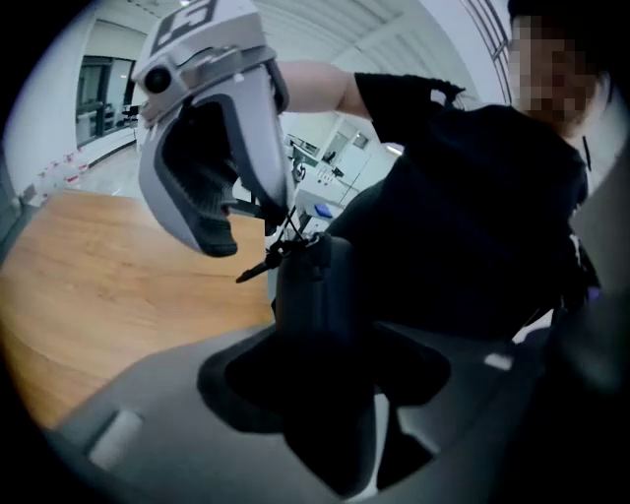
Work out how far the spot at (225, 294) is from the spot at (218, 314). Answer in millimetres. My estimate is 53 mm.
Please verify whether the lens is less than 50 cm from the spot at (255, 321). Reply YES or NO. YES
